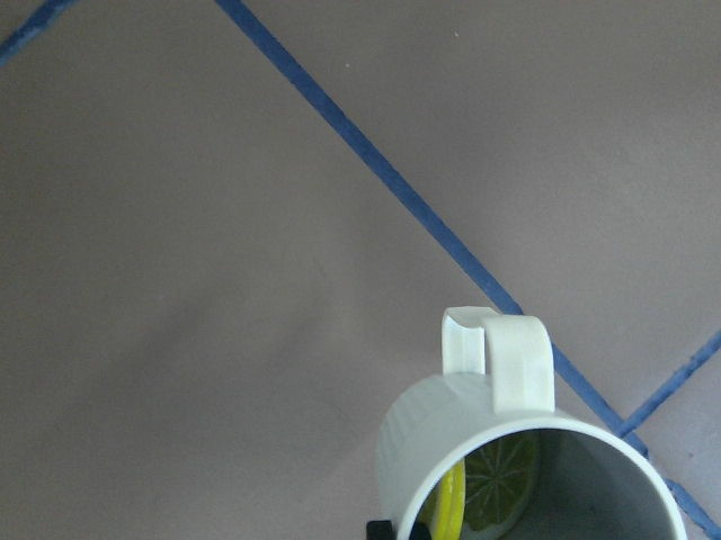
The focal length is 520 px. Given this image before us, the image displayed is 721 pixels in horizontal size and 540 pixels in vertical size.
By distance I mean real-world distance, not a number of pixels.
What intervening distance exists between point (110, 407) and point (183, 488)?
0.063m

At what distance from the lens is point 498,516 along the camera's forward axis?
219 millimetres

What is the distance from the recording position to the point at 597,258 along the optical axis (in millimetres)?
313

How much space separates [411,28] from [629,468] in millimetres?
232

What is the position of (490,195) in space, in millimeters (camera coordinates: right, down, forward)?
(74, -44, 299)

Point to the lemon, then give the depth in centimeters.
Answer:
(501, 483), 21.8 centimeters

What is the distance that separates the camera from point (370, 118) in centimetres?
28.4

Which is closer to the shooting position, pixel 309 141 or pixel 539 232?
pixel 309 141

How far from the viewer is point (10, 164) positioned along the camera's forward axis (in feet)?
0.875

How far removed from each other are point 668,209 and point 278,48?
0.244 metres

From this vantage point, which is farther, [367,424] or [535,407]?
[367,424]

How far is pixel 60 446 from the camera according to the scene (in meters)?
0.292

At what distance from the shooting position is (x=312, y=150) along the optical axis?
11.16 inches

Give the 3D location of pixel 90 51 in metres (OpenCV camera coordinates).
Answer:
(-0.136, -0.112, 0.263)

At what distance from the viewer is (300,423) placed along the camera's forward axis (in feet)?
1.007

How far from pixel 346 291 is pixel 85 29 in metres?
0.189

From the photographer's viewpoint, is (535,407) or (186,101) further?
(186,101)

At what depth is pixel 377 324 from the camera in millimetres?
303

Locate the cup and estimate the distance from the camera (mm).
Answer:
[450,451], 158 mm
